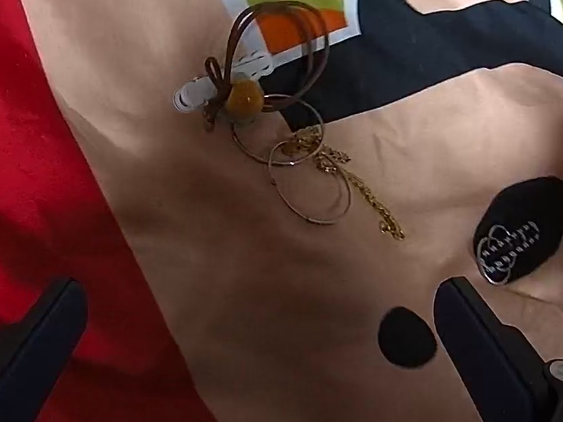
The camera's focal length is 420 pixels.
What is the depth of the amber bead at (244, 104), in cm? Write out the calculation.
True span ≈ 2.0 cm
Edges: (240, 123), (250, 79)
Span in the image = √((250 - 240)² + (123 - 79)²) = 45 px
Depth = focal length · true span / span in the image = 420 · 2.0 / 45 = 18.7 cm
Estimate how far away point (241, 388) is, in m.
0.136
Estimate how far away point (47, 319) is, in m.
0.084
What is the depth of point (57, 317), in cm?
8.8
